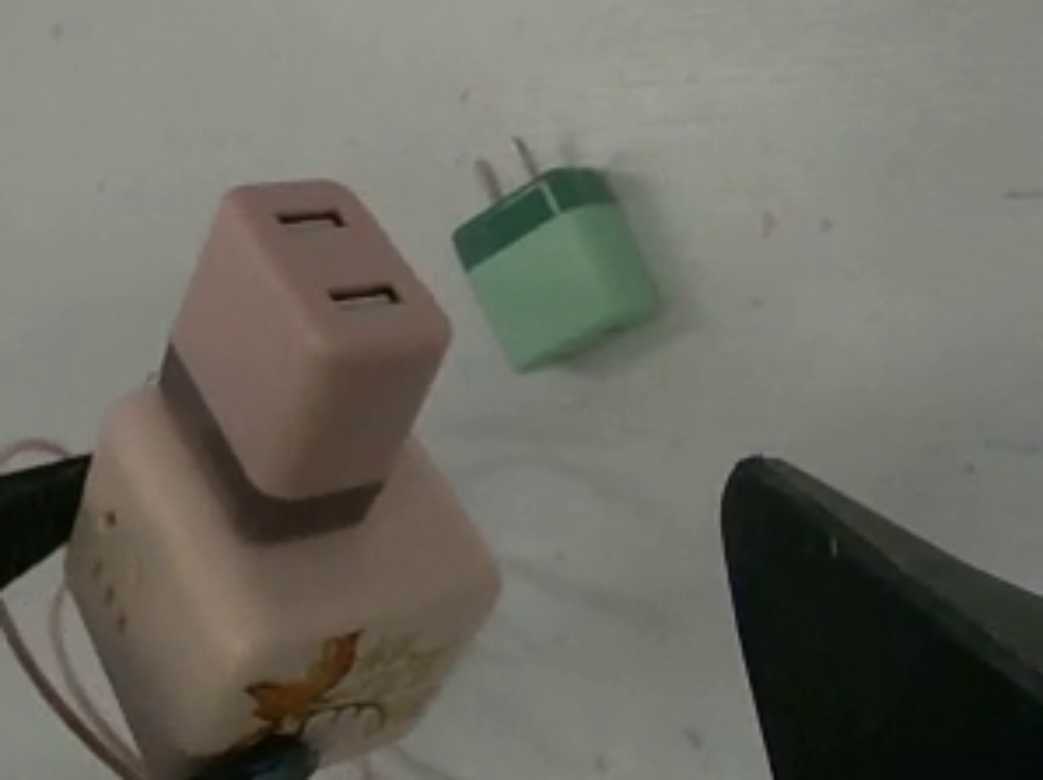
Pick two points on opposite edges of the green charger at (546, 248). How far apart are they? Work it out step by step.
True size ~ 4.7 cm
Opposite edges: (518, 187), (592, 345)
Size in the image = sqrt((592 - 518)**2 + (345 - 187)**2) = 174 px
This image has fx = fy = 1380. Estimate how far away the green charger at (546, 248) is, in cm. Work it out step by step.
Distance from the camera = focal length * true size / size in the image = 1380 * 4.7 / 174 = 37.3 cm
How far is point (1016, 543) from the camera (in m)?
0.323
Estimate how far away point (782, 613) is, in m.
0.126
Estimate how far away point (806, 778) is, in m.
0.120
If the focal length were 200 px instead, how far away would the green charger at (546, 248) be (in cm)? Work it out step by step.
Distance from the camera = focal length * true size / size in the image = 200 * 4.7 / 174 = 5.4 cm
